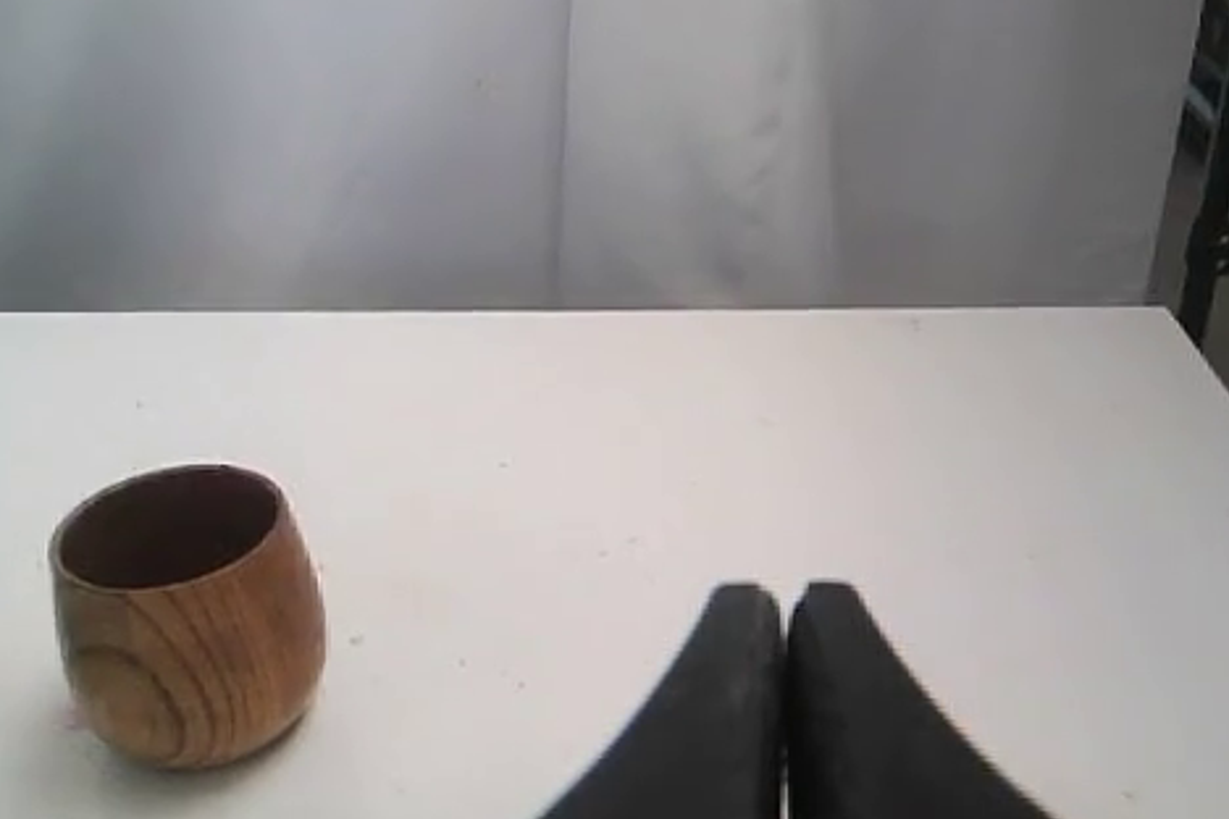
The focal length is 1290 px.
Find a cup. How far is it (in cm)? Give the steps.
Pixel: (187, 618)
Opposite edges: (160, 472), (219, 765)
Size in pixels = sqrt((219 - 160)^2 + (765 - 472)^2) = 299 px
Actual size: about 9.7 cm
Distance = focal length * actual size / size in pixels = 1290 * 9.7 / 299 = 41.8 cm
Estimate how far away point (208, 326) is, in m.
0.681
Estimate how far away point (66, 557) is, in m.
0.396
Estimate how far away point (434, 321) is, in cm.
70.7
